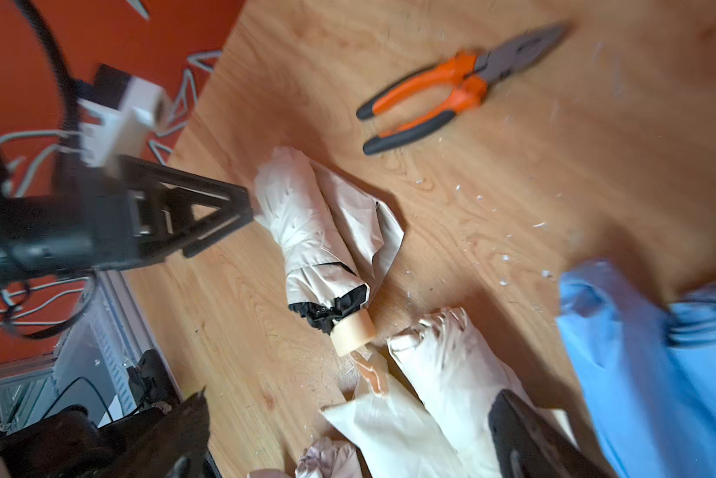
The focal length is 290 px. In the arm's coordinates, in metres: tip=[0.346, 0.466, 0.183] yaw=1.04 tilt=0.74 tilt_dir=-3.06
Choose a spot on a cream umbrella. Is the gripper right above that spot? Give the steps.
Cream umbrella: pixel (313, 239)
Going straight down, the gripper lands at: (434, 342)
Error right in the image ~ -0.100 m
Error up in the image ~ 0.070 m
Image right, in the arm's axes = (cos(yaw), sin(yaw)) = (cos(1.04), sin(1.04)) = (0.506, 0.862)
Image up, in the arm's axes = (-sin(yaw), cos(yaw)) = (-0.862, 0.506)
Move = error right * image right + error up * image up = -0.100 * (0.506, 0.862) + 0.070 * (-0.862, 0.506) = (-0.111, -0.051) m
Goal = tip + move = (0.346, 0.466) + (-0.111, -0.051) = (0.235, 0.415) m
Length of the move = sqrt((-0.111)**2 + (-0.051)**2) = 0.122 m
Lined up (within 0.02 m)? 0.122 >= 0.02, so no
